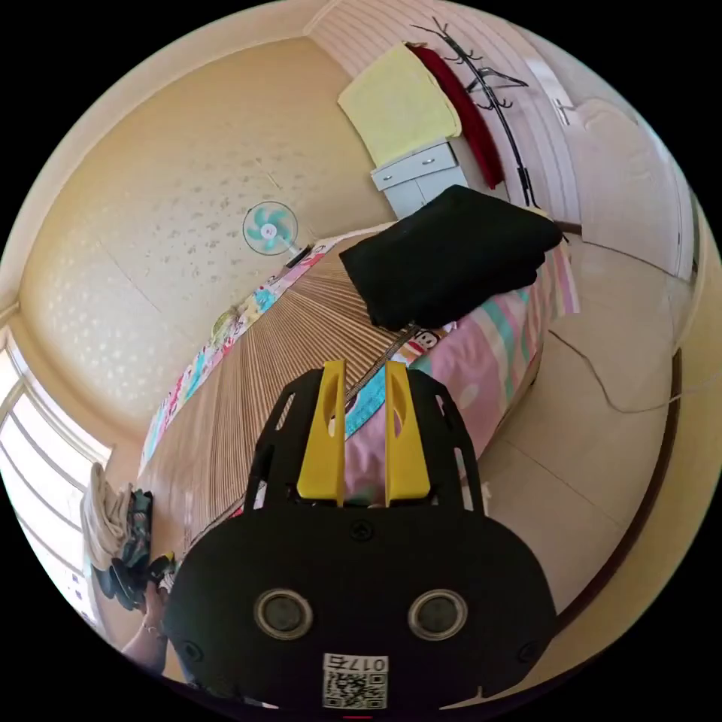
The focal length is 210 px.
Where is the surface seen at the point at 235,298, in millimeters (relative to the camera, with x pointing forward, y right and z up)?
(1413, -974, 537)

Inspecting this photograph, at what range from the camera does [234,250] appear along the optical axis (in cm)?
125.7

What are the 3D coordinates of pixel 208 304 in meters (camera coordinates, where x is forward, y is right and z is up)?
(1.322, -1.169, 0.484)

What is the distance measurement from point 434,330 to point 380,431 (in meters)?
0.189

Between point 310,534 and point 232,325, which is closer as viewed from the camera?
point 310,534

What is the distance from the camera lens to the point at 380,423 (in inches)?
11.71

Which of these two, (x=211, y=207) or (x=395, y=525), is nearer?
(x=395, y=525)

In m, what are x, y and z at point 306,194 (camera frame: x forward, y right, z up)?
(1.308, -0.440, 1.382)

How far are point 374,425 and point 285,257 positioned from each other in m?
1.616

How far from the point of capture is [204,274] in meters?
1.216

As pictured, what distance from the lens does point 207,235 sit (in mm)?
1109

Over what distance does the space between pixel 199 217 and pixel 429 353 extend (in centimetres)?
180.7

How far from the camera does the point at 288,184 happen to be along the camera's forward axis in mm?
1209

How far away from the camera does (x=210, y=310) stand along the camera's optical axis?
52.94 inches

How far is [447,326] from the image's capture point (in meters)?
0.340

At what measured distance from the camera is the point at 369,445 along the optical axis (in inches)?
11.49

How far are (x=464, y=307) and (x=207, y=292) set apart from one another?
1.707 meters

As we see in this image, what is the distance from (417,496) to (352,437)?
25.2cm

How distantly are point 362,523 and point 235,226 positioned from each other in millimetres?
1831

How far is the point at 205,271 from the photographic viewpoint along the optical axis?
1213mm
